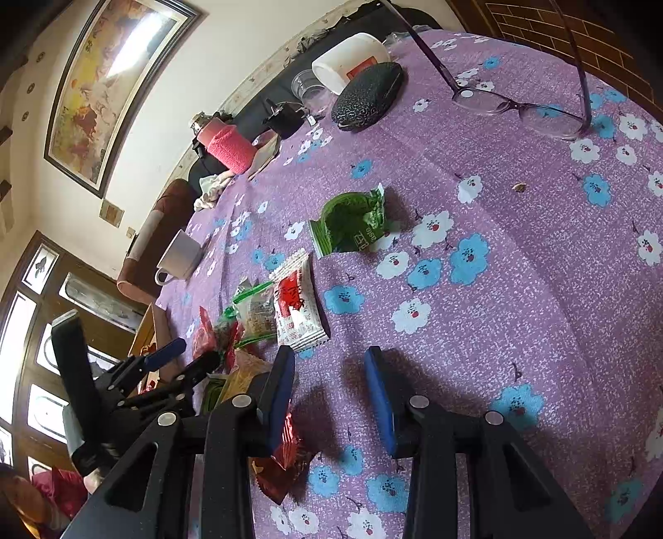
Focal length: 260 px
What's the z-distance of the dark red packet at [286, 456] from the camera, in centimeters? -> 11.2
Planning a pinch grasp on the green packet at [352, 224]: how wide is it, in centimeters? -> 4.8
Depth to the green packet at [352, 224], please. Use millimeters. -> 156
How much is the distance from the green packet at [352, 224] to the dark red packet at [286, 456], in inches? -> 5.6
